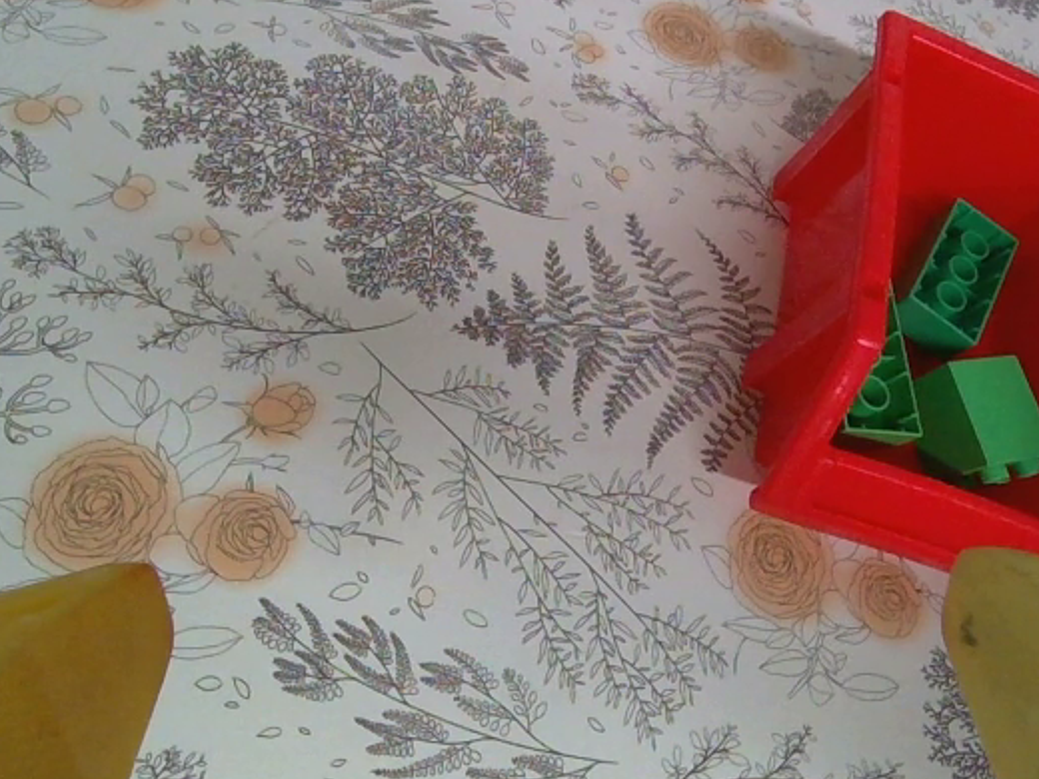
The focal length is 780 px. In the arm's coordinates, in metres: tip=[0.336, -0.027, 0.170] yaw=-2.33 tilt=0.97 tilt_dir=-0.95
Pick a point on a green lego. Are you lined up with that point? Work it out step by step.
Green lego: pixel (980, 410)
Spot straight below the gripper: (411, 670)
Gap right in the image: about 0.190 m
Gap up in the image: about 0.083 m
Image right, in the arm's axes = (cos(yaw), sin(yaw)) = (cos(-2.33), sin(-2.33)) = (-0.688, -0.725)
Image up, in the arm's axes = (-sin(yaw), cos(yaw)) = (0.725, -0.688)
Move = gap right * image right + gap up * image up = 0.190 * (-0.688, -0.725) + 0.083 * (0.725, -0.688) = (-0.071, -0.195) m
Goal = tip + move = (0.336, -0.027) + (-0.071, -0.195) = (0.265, -0.222) m
Length of the move = sqrt((-0.071)^2 + (-0.195)^2) = 0.208 m
Lined up (within 0.02 m)? 0.208 >= 0.02, so no
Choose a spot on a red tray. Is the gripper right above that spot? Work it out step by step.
Red tray: pixel (944, 120)
Spot straight below the gripper: (411, 670)
Gap right in the image: about 0.187 m
Gap up in the image: about 0.194 m
Image right, in the arm's axes = (cos(yaw), sin(yaw)) = (cos(-2.33), sin(-2.33)) = (-0.688, -0.725)
Image up, in the arm's axes = (-sin(yaw), cos(yaw)) = (0.725, -0.688)
Move = gap right * image right + gap up * image up = 0.187 * (-0.688, -0.725) + 0.194 * (0.725, -0.688) = (0.012, -0.269) m
Goal = tip + move = (0.336, -0.027) + (0.012, -0.269) = (0.348, -0.296) m
Length of the move = sqrt(0.012^2 + (-0.269)^2) = 0.269 m
Lined up (within 0.02 m)? 0.269 >= 0.02, so no
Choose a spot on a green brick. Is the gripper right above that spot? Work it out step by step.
Green brick: pixel (882, 414)
Spot straight below the gripper: (411, 670)
Gap right in the image: about 0.163 m
Gap up in the image: about 0.086 m
Image right, in the arm's axes = (cos(yaw), sin(yaw)) = (cos(-2.33), sin(-2.33)) = (-0.688, -0.725)
Image up, in the arm's axes = (-sin(yaw), cos(yaw)) = (0.725, -0.688)
Move = gap right * image right + gap up * image up = 0.163 * (-0.688, -0.725) + 0.086 * (0.725, -0.688) = (-0.050, -0.177) m
Goal = tip + move = (0.336, -0.027) + (-0.050, -0.177) = (0.286, -0.204) m
Length of the move = sqrt((-0.050)^2 + (-0.177)^2) = 0.184 m
Lined up (within 0.02 m)? 0.184 >= 0.02, so no
